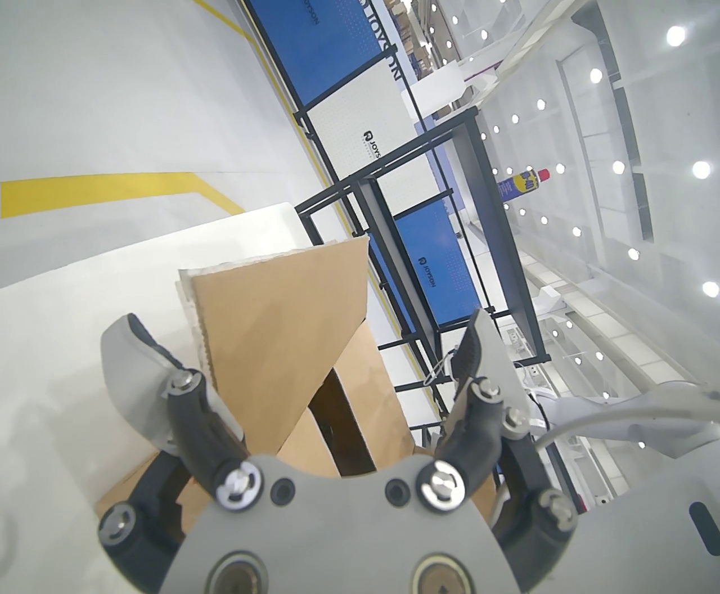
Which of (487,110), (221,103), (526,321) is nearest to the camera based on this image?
(526,321)

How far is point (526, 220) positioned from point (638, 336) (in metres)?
2.93

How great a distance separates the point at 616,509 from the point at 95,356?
0.74m

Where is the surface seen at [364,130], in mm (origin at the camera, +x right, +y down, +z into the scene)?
(215, -1747, 2704)

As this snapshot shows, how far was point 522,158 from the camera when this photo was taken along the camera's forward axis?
5169 mm

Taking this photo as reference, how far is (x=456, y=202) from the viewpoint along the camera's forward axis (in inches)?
112.89

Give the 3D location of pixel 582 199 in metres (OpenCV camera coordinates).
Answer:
(4.157, -1.780, 4.439)

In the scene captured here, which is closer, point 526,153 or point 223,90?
point 223,90

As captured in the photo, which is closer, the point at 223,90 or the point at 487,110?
the point at 223,90

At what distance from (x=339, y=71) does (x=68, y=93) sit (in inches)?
94.99

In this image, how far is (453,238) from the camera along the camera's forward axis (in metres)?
2.96

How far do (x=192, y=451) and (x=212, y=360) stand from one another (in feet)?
0.17

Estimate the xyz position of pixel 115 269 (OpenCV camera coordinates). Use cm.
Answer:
(-23.1, -3.3, 26.2)

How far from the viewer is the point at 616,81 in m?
3.14

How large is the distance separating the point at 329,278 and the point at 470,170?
0.83 meters

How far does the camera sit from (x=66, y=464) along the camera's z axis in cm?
18.3

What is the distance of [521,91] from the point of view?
4.56 m

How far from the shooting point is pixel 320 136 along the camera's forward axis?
2833mm

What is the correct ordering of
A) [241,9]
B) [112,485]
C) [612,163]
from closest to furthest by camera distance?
[112,485], [241,9], [612,163]

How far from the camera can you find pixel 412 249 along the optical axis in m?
3.11

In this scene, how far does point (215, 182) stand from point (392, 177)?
79.50 inches

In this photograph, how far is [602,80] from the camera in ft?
10.89

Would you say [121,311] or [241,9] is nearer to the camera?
[121,311]
